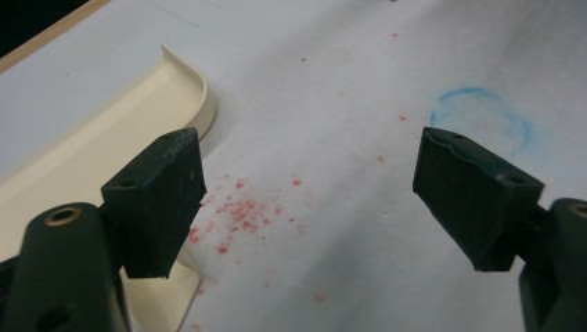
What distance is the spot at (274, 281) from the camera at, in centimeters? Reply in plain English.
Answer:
13.8 centimetres.
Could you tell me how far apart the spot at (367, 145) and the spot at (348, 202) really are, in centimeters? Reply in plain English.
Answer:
3.5 centimetres or so.
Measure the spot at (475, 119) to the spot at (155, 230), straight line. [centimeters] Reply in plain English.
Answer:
15.9 centimetres
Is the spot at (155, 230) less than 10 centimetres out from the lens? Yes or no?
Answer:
yes
